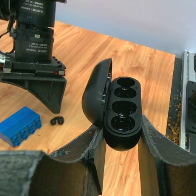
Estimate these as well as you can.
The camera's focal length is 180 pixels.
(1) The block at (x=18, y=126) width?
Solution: 5.0 centimeters.
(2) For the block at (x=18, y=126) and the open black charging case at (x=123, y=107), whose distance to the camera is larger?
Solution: The block.
